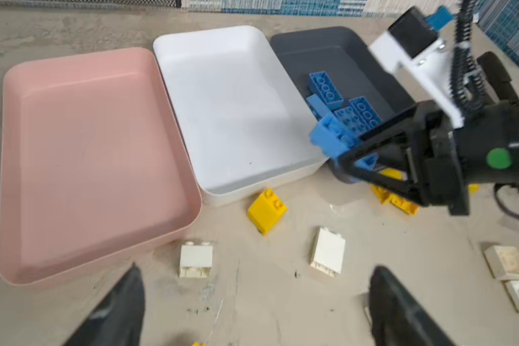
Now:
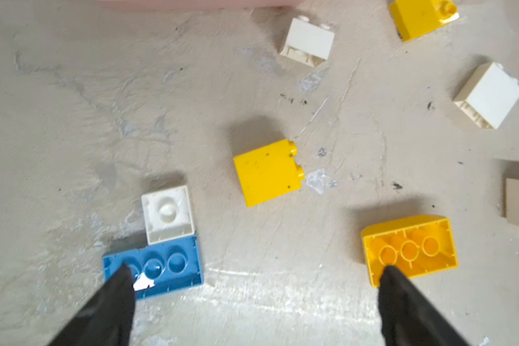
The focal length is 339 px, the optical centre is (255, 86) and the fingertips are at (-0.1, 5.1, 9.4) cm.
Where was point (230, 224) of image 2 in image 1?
out of view
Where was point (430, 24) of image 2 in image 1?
[274, 218]
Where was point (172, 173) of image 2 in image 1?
out of view
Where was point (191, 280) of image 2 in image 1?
out of view
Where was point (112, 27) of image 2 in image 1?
[37, 306]
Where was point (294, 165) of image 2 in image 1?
out of view
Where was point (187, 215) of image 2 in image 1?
out of view
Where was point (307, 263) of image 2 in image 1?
out of view
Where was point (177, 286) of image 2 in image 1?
out of view
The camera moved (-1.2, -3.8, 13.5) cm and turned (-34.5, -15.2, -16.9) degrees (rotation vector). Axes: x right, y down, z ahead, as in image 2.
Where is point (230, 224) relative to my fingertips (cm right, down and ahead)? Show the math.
Match in image 1: out of view, so can't triangulate
Estimated depth ≈ 24.8 cm
Right of the camera ≈ -1.8 cm
Down from the camera ≈ 9.4 cm
From the fingertips = (right, down, depth) - fingertips = (-1.8, 9.4, 24.8) - (-0.1, 5.1, 9.4) = (-1.7, 4.3, 15.4) cm
Is that point where the fingertips would close? no
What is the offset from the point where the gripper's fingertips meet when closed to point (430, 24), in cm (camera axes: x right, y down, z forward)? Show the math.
Match in image 1: (274, 218)
Lens distortion: small
With the camera's turn undone = (274, 218) rotated by (34.5, 15.2, 16.9) degrees = (357, 23)
Parallax in x = 357 - 430 = -73 px
Pixels from centre = 357 - 255 = 102 px
Depth = (focal length * move right - pixels from centre * move ahead) / parallax = (339 * (-1.2) - 102 * 13.5) / (-73) = (-406.8 - 1377) / (-73) = -1783.8 / (-73) = 24.4 cm
Right of the camera ≈ 12.6 cm
Down from the camera ≈ -4.2 cm
From the fingertips = (right, down, depth) - fingertips = (12.6, -4.2, 24.4) - (-0.1, 5.1, 9.4) = (12.7, -9.3, 15.0) cm
Is that point where the fingertips would close? no
